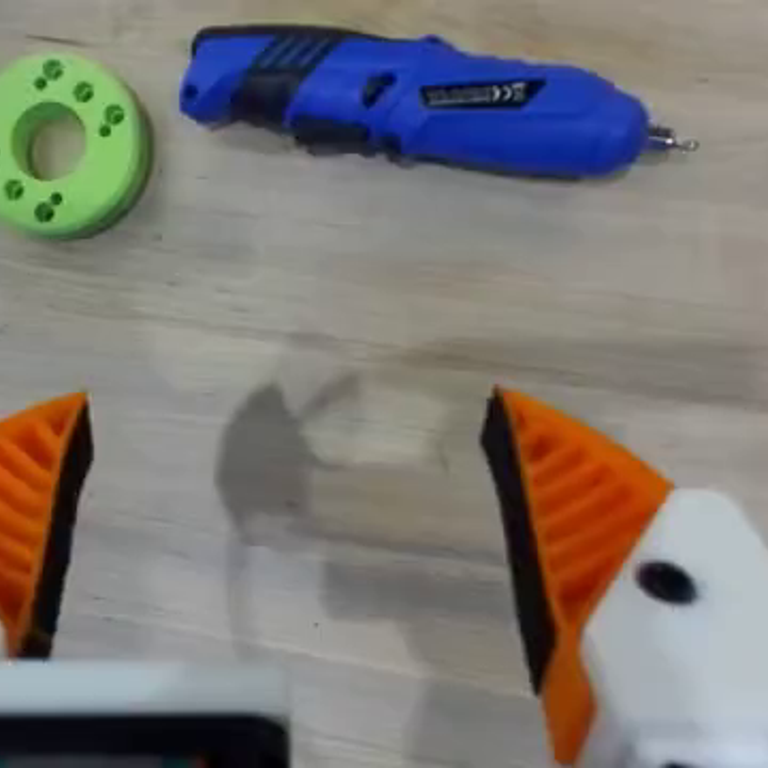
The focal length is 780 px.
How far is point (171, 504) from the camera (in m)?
0.384
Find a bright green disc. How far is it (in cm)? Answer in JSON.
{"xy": [56, 146], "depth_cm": 39.1}
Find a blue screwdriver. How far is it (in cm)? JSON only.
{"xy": [421, 105], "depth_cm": 33.0}
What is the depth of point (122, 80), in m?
0.390
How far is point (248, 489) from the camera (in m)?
0.379
